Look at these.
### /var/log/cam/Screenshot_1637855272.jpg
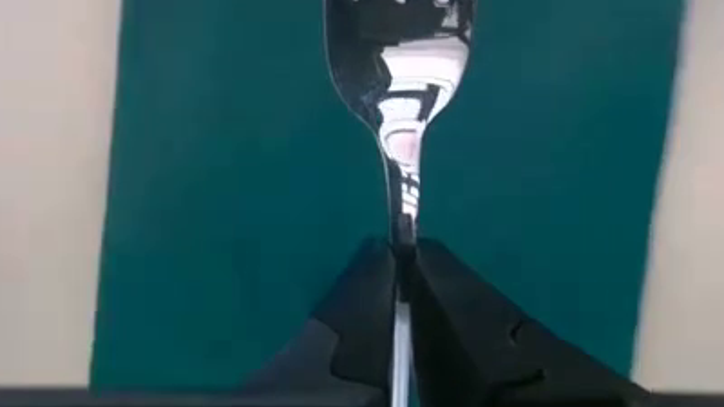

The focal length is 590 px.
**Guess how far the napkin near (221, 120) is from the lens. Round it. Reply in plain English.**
Its depth is about 12 cm.

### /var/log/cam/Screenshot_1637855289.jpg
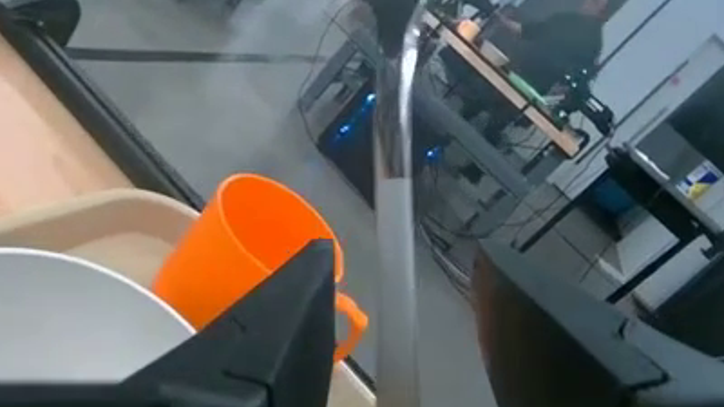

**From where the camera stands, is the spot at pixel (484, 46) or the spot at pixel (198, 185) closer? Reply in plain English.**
The spot at pixel (198, 185) is nearer.

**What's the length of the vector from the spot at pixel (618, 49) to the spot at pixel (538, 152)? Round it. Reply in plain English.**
157 cm

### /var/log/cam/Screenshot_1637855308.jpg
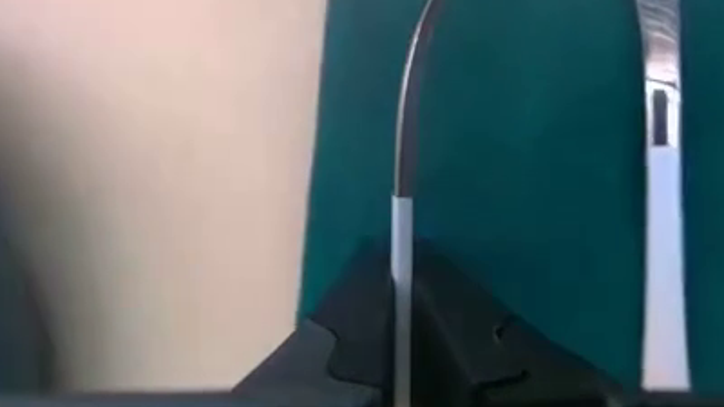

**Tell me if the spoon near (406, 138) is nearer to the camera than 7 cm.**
No.

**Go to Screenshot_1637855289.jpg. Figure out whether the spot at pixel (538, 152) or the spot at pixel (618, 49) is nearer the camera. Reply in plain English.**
The spot at pixel (538, 152) is closer to the camera.

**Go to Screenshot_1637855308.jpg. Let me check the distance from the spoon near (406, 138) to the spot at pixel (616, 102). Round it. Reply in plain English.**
Estimated: 4 cm.

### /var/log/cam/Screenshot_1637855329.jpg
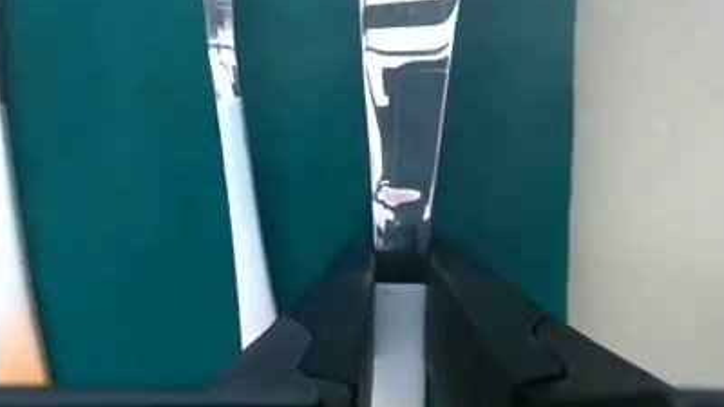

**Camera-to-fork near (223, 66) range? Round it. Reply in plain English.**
The depth is 10 cm.

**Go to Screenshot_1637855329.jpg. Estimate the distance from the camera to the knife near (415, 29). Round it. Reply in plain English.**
The camera is 9 cm from the knife near (415, 29).

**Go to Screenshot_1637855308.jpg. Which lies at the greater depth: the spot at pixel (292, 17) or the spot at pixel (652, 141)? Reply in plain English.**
The spot at pixel (292, 17) is further away.

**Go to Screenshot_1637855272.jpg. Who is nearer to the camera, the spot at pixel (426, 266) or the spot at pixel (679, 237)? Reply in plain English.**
The spot at pixel (426, 266) is nearer the lens.

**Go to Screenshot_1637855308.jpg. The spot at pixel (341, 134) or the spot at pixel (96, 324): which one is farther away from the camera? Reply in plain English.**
the spot at pixel (96, 324)

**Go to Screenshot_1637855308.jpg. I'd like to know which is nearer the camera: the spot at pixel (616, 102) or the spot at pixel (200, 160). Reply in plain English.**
the spot at pixel (616, 102)

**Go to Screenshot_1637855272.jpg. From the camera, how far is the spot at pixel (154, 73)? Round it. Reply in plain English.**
Estimated at 13 cm.

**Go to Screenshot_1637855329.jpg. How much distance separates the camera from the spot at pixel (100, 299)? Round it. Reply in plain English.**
Somewhere near 11 cm.

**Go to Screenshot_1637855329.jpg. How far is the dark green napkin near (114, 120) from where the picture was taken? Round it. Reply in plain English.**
Depth: 11 cm.

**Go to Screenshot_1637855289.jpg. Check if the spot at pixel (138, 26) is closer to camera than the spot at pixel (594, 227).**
Yes.

